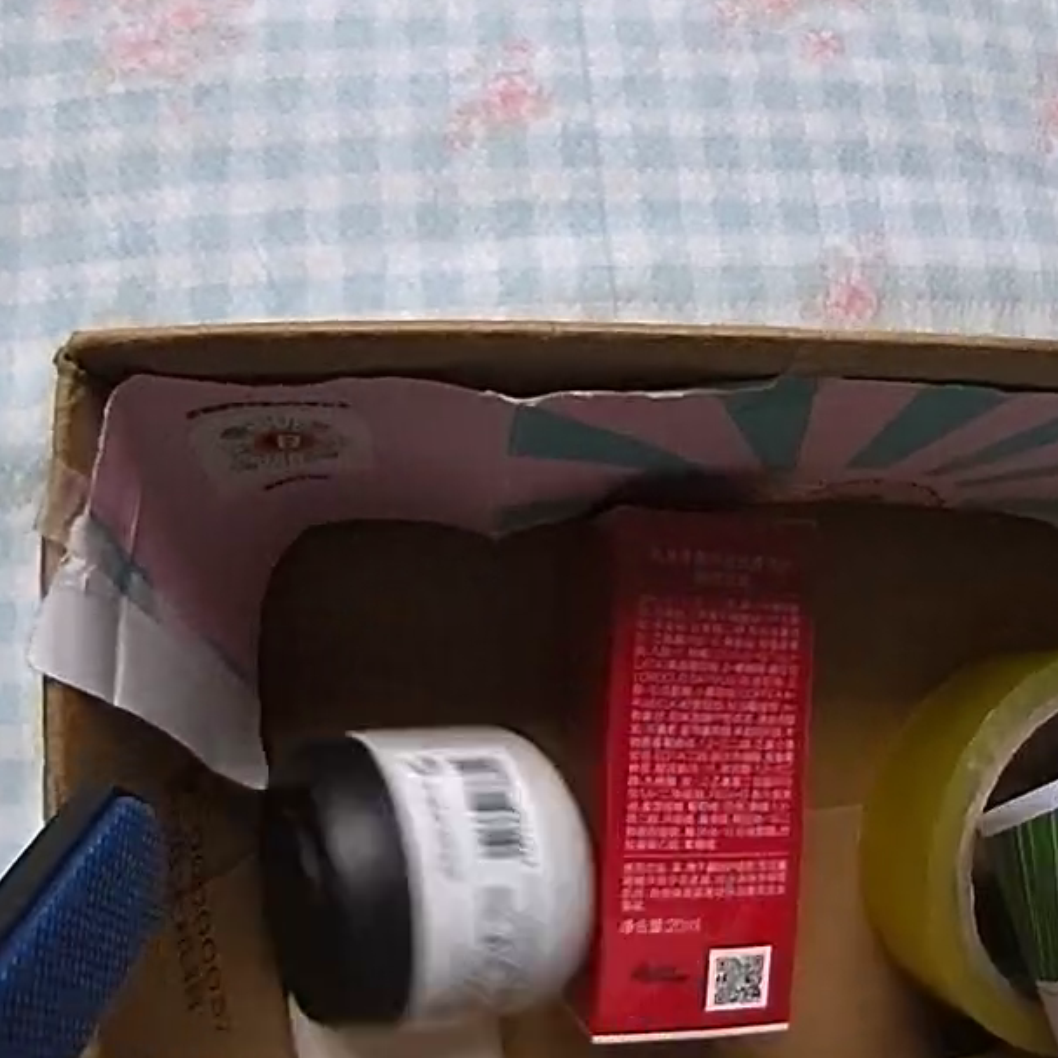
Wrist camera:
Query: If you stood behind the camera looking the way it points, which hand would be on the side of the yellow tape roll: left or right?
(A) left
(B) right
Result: (B)
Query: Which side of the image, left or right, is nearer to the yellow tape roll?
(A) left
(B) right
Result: (B)
